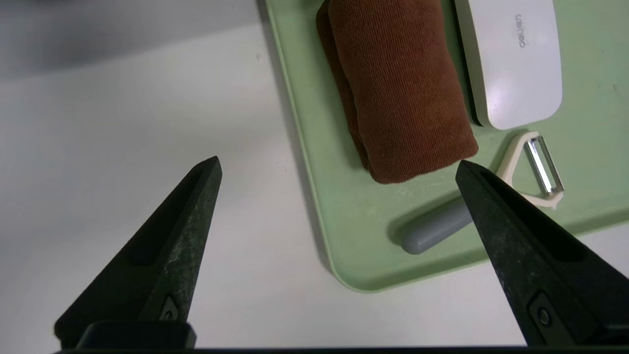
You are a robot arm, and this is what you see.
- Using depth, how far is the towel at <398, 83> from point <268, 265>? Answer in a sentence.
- The real-world distance between the towel at <398, 83> and point <268, 265> is approximately 17.0 cm.
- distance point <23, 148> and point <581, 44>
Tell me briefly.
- Straight-line distance, point <23, 148> to point <581, 44>: 44.9 cm.
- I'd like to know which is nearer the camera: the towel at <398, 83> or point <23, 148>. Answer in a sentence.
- In the comparison between the towel at <398, 83> and point <23, 148>, the closer to the camera is the towel at <398, 83>.
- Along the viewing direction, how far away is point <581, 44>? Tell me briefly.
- The photo places point <581, 44> at a depth of 26.1 cm.
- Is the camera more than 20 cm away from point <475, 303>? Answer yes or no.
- Yes.
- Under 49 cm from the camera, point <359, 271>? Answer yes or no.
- Yes.
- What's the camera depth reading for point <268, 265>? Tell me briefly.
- The range from the camera to point <268, 265> is 25.9 cm.
